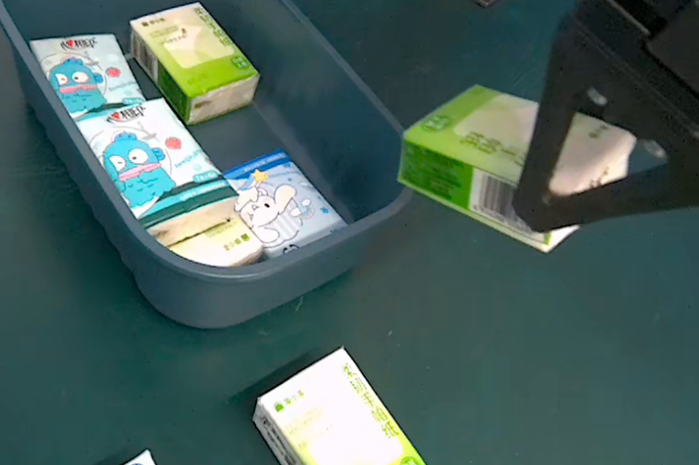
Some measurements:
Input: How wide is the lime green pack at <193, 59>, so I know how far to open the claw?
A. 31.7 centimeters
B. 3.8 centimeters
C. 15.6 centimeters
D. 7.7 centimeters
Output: D.
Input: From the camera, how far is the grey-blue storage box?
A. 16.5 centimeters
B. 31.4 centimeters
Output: B.
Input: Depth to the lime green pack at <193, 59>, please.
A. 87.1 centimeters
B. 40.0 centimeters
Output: B.
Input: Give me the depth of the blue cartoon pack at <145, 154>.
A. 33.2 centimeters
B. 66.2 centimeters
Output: A.
